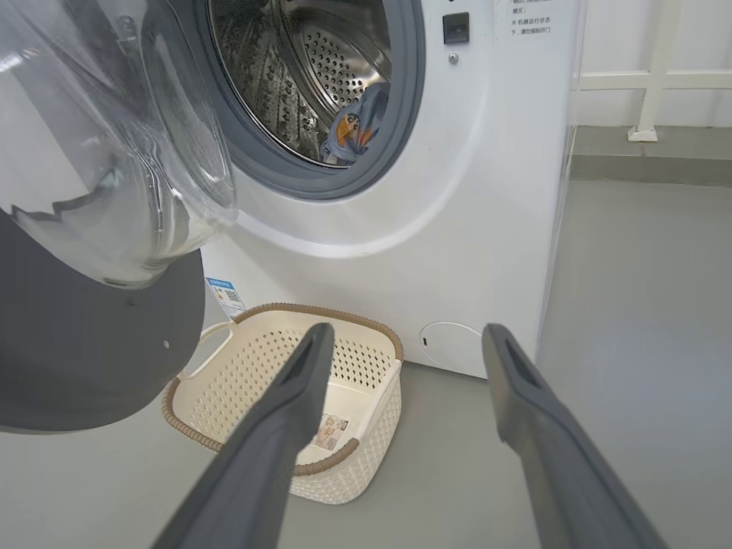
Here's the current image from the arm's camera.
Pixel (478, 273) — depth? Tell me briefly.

Close to 410 mm.

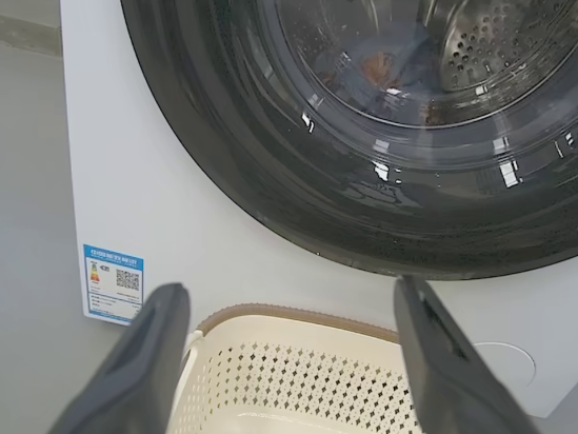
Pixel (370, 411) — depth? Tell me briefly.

Close to 556 mm.

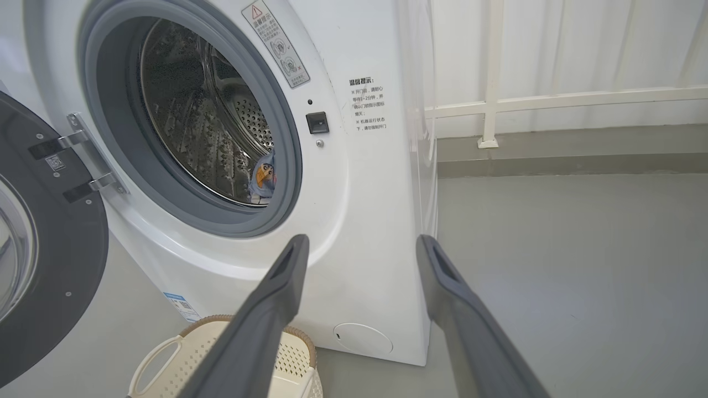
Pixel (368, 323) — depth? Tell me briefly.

Close to 422 mm.

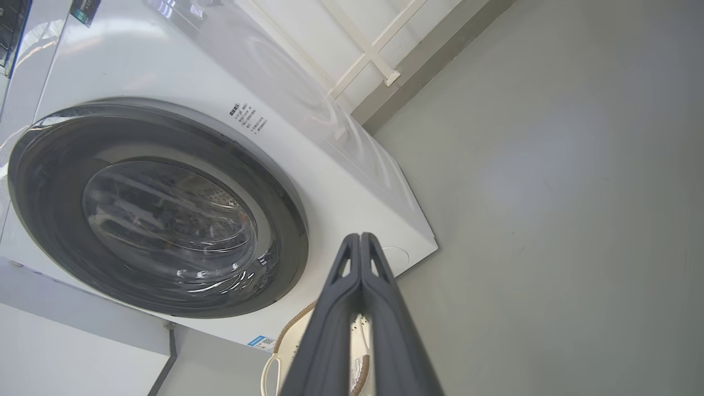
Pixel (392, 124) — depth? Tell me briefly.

Close to 1141 mm.

